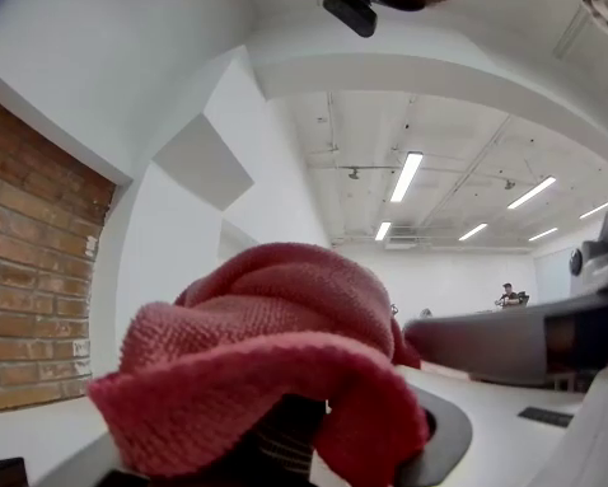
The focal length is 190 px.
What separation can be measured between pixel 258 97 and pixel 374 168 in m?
2.370

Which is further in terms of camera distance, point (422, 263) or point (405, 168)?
point (422, 263)

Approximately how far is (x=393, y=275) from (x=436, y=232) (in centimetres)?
171.1

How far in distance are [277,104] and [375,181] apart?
2.290 metres

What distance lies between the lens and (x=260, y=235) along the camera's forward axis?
4.370 feet

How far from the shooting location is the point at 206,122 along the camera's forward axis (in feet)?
1.803

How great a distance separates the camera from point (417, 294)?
14.265 feet

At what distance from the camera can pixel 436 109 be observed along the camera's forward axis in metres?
1.759

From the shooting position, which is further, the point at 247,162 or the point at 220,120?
the point at 247,162

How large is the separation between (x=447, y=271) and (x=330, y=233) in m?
3.382

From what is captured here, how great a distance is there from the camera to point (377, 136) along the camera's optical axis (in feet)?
7.610

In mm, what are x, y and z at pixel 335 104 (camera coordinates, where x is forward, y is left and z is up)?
(1943, -292, 1582)

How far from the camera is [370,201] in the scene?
3.948m

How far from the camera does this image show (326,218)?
4.609 metres

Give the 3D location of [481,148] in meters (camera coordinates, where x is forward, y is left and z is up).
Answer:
(2.055, -2.615, 1.588)

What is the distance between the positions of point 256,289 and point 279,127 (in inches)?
76.75

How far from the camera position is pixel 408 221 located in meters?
4.610

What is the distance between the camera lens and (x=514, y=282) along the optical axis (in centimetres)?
324.6

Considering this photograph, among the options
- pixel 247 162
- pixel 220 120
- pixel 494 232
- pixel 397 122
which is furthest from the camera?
pixel 494 232

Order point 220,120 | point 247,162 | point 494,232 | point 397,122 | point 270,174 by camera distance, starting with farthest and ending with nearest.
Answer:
point 494,232
point 397,122
point 270,174
point 247,162
point 220,120

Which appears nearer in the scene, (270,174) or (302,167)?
(270,174)

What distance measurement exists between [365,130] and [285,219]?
1.593m

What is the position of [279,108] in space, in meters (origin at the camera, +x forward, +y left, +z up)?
(1.647, 0.267, 1.254)
